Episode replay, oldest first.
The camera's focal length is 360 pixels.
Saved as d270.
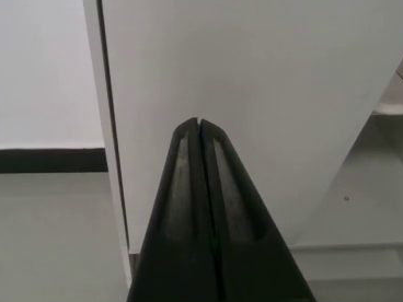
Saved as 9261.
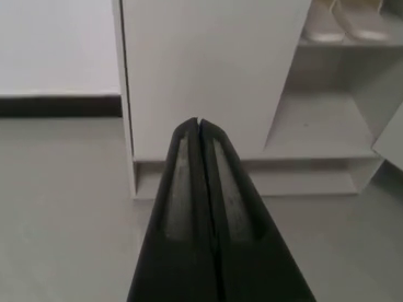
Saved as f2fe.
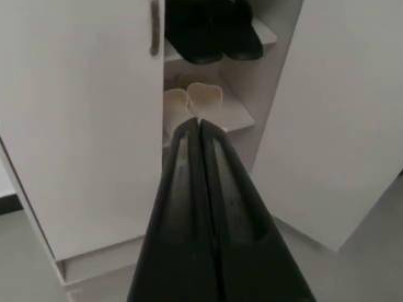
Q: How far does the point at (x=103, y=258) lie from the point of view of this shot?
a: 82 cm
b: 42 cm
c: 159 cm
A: a
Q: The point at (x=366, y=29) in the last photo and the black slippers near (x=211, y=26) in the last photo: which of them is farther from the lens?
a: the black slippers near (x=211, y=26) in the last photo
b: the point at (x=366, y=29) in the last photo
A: a
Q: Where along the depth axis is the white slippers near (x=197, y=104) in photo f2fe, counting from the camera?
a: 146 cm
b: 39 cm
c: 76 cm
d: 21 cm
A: c
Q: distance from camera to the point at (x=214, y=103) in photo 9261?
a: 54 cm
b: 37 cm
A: a
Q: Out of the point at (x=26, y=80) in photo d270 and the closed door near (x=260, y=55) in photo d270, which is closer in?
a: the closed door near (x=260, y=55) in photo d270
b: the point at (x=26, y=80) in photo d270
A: a
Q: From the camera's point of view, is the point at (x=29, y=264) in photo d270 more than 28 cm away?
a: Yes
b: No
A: a
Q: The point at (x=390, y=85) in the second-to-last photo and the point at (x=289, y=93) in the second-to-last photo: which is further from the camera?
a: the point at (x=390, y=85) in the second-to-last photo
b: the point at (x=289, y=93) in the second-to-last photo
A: b
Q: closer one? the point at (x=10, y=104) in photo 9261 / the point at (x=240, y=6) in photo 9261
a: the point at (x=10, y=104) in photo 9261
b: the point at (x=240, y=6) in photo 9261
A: b
